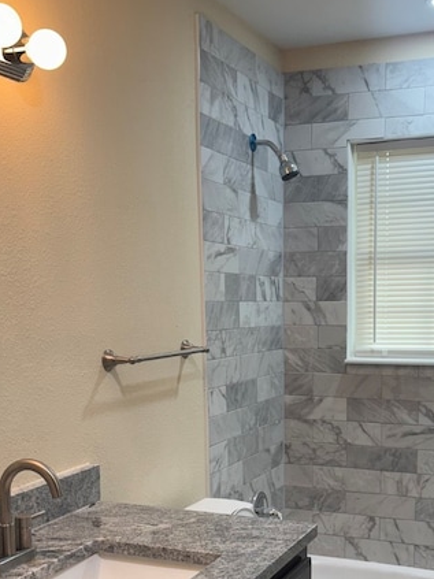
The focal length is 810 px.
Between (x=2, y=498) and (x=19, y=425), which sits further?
(x=19, y=425)

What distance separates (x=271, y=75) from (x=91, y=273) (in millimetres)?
1575

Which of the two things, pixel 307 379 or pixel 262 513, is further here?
pixel 307 379

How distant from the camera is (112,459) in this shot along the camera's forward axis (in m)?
2.31

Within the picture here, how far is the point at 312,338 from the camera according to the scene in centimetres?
353

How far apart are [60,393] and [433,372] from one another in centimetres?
179

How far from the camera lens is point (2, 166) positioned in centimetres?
193

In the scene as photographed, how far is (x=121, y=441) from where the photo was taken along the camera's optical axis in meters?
2.35

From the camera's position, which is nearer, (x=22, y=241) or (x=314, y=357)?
(x=22, y=241)

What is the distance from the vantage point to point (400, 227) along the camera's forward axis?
344 centimetres

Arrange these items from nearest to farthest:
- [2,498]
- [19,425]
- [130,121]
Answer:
[2,498], [19,425], [130,121]

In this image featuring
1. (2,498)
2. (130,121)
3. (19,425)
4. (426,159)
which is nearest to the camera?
(2,498)

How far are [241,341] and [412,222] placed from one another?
35.8 inches

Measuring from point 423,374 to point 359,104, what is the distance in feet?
3.75

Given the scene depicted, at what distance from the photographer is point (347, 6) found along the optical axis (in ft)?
9.89

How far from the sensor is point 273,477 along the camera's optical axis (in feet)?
11.3

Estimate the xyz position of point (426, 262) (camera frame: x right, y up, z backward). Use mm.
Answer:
(879, 113, -3393)

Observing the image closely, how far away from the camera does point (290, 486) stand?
3568 mm

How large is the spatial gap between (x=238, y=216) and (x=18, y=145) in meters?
1.28

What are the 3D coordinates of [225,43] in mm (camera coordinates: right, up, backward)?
(35, 866, -3047)

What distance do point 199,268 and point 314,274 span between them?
860mm

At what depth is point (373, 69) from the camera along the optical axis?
11.2ft

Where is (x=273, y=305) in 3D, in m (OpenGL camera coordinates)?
(0.24, -0.07, -3.46)
